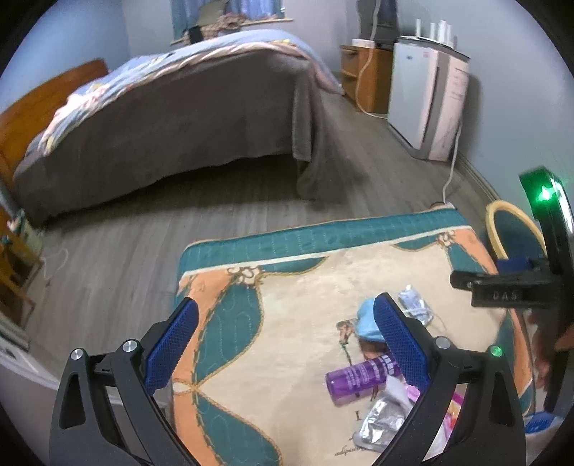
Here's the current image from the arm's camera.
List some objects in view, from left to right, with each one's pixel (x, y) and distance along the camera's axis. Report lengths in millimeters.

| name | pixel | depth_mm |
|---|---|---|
| purple bottle | [345, 382] | 180 |
| light blue cloth | [366, 328] | 215 |
| wooden nightstand | [374, 89] | 1183 |
| silver foil packet | [415, 307] | 243 |
| white air purifier | [429, 79] | 599 |

